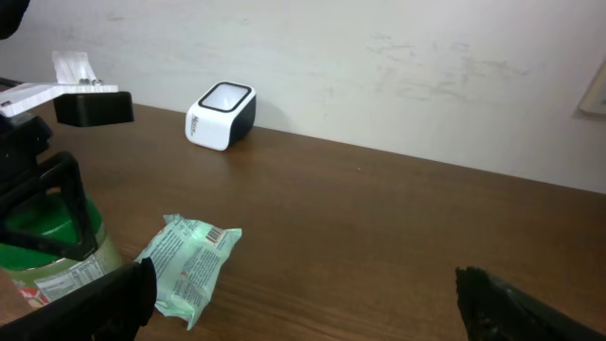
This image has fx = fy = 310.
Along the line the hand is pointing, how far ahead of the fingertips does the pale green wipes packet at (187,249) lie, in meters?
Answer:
About 0.151 meters along the axis.
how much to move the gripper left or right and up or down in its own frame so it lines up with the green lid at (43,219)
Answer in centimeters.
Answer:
In the gripper frame, pointing the fingers straight at the green lid at (43,219) calls for a shift of 17.4 centimeters to the left and 4.4 centimeters down.
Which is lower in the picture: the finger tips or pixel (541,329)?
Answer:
In the picture, pixel (541,329) appears lower than the finger tips.
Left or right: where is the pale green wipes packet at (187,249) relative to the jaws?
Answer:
My answer: left.
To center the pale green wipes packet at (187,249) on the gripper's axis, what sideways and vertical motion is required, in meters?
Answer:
It's 0.103 meters to the left and 0.111 meters down in the gripper's frame.
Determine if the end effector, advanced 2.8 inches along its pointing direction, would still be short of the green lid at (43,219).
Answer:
yep
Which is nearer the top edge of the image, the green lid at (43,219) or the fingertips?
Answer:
The green lid at (43,219) is nearer the top of the image than the fingertips.
